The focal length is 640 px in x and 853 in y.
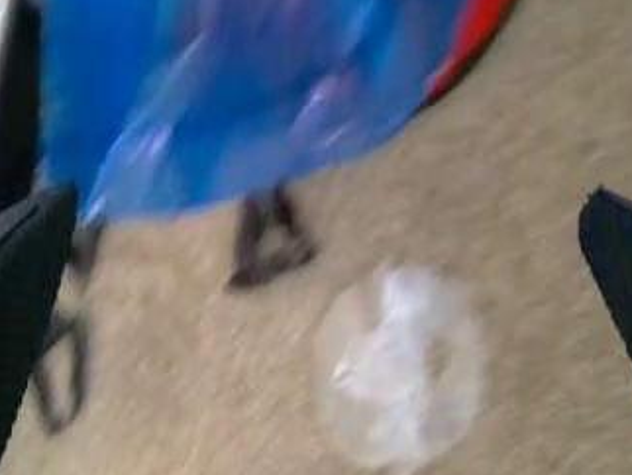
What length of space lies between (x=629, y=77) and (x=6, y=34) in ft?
1.327

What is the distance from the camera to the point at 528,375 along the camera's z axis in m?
0.278

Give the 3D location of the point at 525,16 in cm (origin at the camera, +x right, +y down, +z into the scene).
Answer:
(9.8, -7.8, 30.5)

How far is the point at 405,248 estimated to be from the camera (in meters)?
0.314

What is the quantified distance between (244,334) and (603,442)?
17.9cm

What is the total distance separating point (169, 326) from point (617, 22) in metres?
0.265

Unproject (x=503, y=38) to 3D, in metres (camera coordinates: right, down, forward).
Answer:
(0.089, -0.071, 0.308)

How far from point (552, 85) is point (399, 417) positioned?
133mm

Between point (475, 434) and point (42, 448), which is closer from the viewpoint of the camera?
point (475, 434)

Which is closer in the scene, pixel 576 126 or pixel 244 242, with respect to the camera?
pixel 576 126

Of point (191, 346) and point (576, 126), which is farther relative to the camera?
point (191, 346)

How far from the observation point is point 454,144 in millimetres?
311

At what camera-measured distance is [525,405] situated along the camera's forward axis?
0.277 meters

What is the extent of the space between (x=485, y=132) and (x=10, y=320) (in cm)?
25.0

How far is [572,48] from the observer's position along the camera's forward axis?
11.49 inches

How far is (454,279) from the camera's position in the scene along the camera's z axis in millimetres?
299

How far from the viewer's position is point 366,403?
309 millimetres

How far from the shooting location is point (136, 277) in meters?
0.404

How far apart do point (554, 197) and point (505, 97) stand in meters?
0.043

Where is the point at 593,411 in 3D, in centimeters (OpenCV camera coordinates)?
(11.0, 5.2, 26.3)

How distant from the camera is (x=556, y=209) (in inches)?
11.16
